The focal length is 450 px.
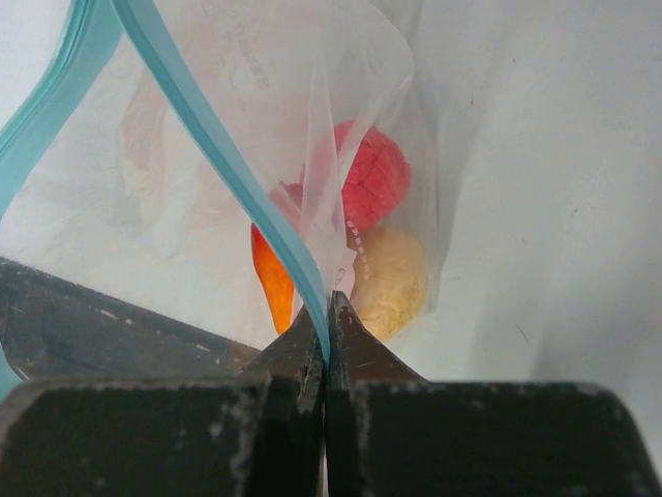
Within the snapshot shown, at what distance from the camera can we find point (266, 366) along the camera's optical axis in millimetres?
85

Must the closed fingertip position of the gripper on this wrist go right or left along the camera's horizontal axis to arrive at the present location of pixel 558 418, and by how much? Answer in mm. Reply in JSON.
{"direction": "right", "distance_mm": 18}

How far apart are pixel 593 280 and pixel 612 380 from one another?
0.073 meters

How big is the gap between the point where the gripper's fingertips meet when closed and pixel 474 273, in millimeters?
208

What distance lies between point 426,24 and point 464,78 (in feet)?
0.159

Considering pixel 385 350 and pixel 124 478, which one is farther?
pixel 385 350

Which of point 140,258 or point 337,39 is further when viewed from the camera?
point 140,258

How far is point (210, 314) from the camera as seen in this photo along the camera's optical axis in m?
0.391

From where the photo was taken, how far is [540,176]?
0.310 m

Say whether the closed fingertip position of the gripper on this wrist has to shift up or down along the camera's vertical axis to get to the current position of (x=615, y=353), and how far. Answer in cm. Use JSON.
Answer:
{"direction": "down", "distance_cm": 5.6}

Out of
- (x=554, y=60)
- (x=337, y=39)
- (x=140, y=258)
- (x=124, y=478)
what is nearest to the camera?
(x=124, y=478)

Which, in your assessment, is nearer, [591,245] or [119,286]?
[591,245]

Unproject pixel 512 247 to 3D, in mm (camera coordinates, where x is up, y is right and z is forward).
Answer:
(0, 130, 320)

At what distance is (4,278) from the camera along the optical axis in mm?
447

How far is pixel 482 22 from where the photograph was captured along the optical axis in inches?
12.26

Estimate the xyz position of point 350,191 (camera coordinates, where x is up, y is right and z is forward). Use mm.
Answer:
(38, 13, 297)

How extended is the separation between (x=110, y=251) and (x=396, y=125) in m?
0.283

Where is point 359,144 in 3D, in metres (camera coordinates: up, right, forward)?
(0.072, 0.020, 0.309)

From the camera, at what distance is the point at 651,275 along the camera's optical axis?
11.72 inches

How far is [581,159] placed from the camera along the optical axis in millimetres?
303

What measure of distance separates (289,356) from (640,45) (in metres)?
0.327

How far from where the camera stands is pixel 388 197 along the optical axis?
29.3cm

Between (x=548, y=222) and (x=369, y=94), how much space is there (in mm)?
159

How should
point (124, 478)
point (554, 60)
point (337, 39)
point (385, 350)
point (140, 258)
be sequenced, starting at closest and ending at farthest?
1. point (124, 478)
2. point (385, 350)
3. point (554, 60)
4. point (337, 39)
5. point (140, 258)

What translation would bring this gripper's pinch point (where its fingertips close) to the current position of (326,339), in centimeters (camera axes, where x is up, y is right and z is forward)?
(-0.3, 0.0, -4.8)

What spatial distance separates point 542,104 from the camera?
12.04 inches

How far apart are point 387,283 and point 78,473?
0.284m
